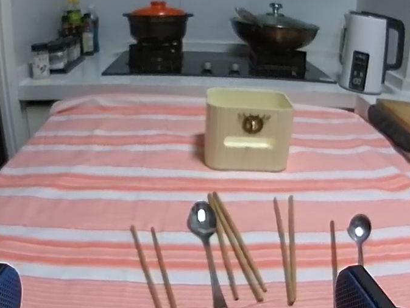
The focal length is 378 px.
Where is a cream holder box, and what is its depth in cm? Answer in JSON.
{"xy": [248, 135], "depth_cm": 67.9}
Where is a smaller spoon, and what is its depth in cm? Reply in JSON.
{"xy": [359, 233], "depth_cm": 50.9}
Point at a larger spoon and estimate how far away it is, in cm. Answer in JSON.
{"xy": [209, 254], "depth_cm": 48.8}
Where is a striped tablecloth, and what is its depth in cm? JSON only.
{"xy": [118, 148], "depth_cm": 79.5}
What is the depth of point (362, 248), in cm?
49.3
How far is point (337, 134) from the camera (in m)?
0.879
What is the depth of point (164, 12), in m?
1.226
